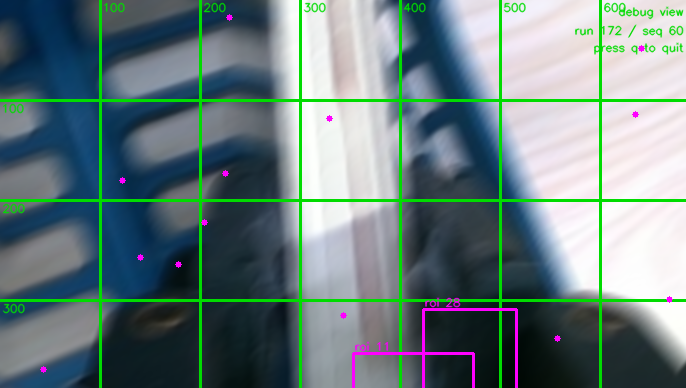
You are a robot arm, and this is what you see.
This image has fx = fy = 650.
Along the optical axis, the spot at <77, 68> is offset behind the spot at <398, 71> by 3.4 cm.
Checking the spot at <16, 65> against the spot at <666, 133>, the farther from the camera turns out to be the spot at <666, 133>.
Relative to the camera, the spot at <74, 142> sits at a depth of 20.4 cm.
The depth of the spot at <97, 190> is 20.3 cm.
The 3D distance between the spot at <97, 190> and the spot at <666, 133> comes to 21.8 cm.
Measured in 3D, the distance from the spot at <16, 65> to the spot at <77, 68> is 1.9 cm.
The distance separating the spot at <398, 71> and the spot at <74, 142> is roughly 10.7 cm.
